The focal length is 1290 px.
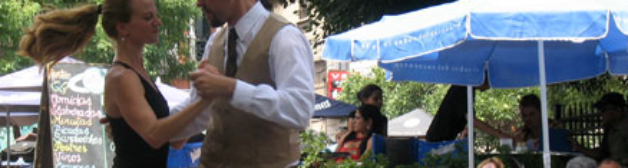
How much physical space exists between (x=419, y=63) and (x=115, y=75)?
627cm

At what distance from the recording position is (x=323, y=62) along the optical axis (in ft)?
159

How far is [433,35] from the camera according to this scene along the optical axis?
8.13 m

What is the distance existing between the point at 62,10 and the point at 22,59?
27.2 meters

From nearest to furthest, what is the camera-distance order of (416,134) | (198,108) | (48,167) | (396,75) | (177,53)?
(198,108) < (48,167) < (396,75) < (416,134) < (177,53)

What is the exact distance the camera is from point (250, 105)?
3699 millimetres

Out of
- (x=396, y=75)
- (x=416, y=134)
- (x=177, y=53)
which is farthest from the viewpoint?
(x=177, y=53)

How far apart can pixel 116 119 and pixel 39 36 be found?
0.53 metres

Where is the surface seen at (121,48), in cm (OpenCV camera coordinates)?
(-66, -12, 444)

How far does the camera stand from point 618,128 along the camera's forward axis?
11.7 m

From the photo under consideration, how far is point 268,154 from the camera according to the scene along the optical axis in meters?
3.96

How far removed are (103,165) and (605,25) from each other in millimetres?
5093

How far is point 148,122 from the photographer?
4093mm

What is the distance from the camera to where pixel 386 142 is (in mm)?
11829

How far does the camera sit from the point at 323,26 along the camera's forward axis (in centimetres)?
1609

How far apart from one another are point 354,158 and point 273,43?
828cm

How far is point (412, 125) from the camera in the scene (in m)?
28.1

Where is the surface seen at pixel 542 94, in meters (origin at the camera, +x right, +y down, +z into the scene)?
(1.42, 0.06, 8.05)

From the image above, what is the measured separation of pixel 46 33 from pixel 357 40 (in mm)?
4741

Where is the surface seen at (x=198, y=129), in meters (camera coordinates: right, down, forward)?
(-0.38, 0.15, 4.20)

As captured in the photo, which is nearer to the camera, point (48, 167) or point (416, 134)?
point (48, 167)

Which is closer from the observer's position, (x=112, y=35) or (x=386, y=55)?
(x=112, y=35)
